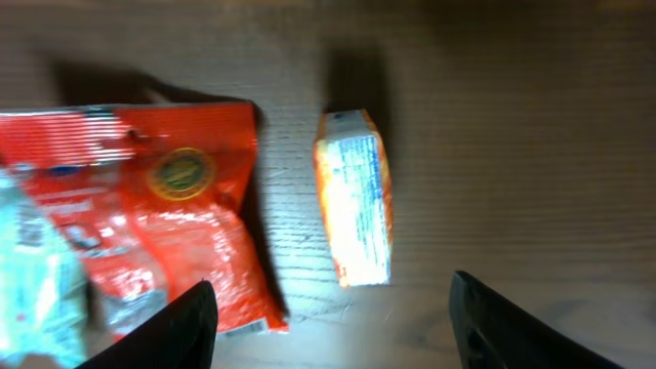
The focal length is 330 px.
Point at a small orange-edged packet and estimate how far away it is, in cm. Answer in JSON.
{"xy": [352, 170], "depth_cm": 13.4}
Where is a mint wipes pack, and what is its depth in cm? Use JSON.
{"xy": [42, 273], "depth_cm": 18.6}
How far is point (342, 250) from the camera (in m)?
0.149
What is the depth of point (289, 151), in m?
0.185
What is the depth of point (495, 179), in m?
0.193
